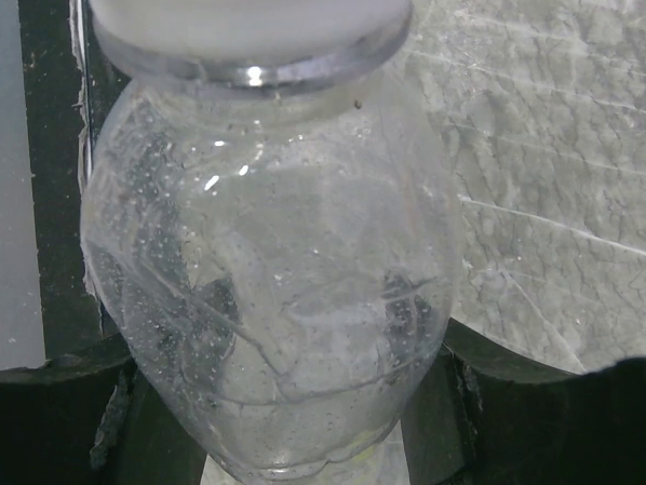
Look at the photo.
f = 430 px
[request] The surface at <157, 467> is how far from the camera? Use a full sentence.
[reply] Measured from the camera, the surface at <157, 467> is 8.6 centimeters away.
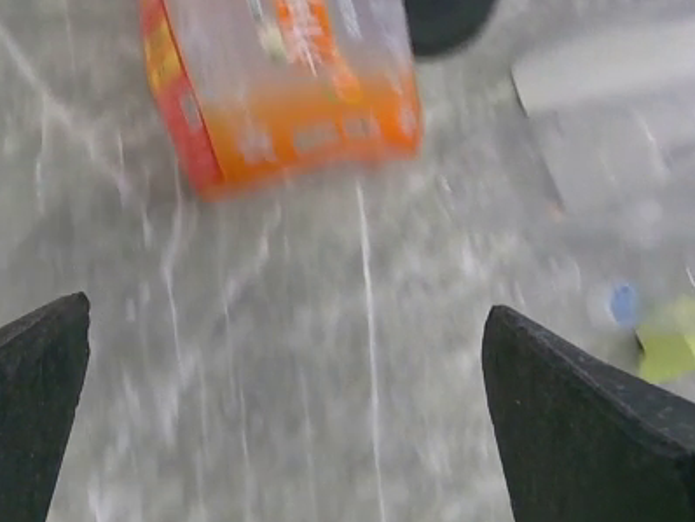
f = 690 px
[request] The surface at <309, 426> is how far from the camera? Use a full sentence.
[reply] Measured from the camera, the surface at <309, 426> is 34.5 centimeters away.
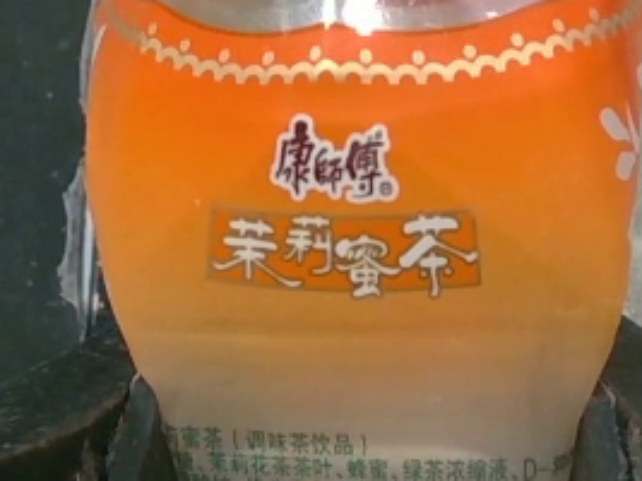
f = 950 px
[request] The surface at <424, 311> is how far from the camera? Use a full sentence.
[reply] Measured from the camera, the surface at <424, 311> is 8.0 centimeters away.
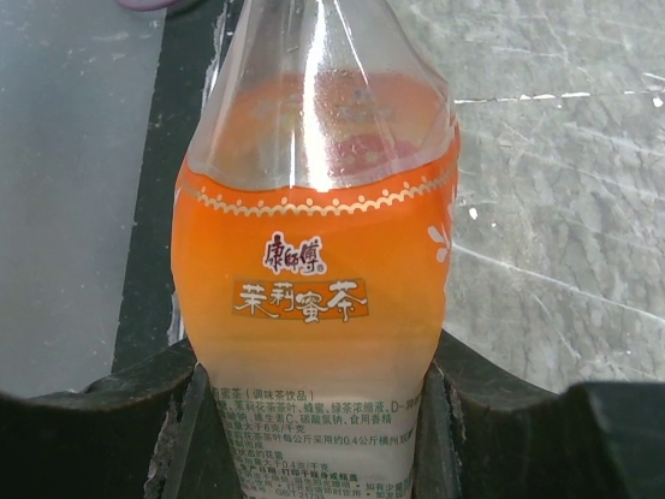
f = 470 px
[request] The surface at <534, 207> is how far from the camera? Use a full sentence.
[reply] Measured from the camera, the surface at <534, 207> is 30.5 centimeters away.
